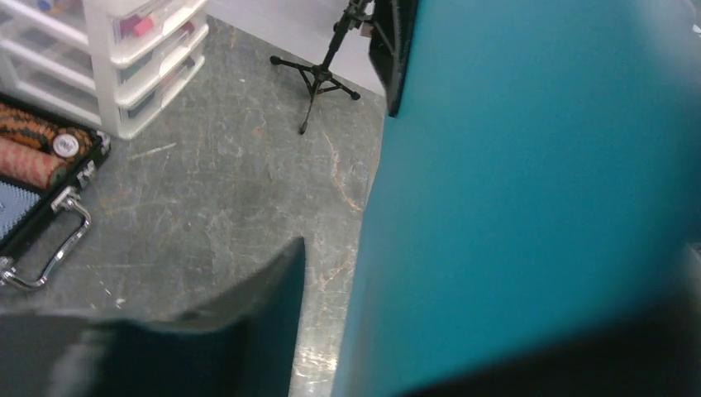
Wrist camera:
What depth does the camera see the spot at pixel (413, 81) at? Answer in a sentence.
The z-distance from the camera to the spot at pixel (413, 81) is 0.193 meters.
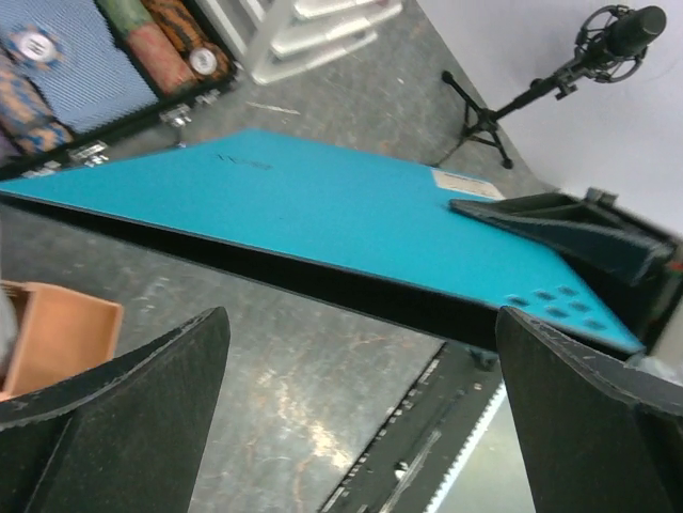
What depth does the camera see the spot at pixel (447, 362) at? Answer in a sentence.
The z-distance from the camera to the spot at pixel (447, 362) is 0.641 meters.
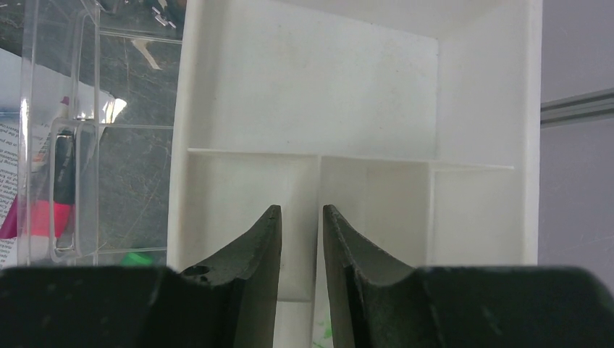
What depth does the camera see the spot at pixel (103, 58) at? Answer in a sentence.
The z-distance from the camera to the spot at pixel (103, 58) is 0.323 meters.
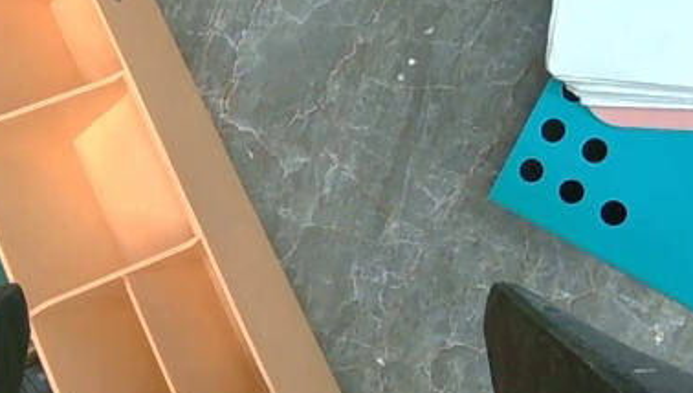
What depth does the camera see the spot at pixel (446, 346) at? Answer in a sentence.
The z-distance from the camera to the spot at pixel (446, 346) is 0.316 meters.
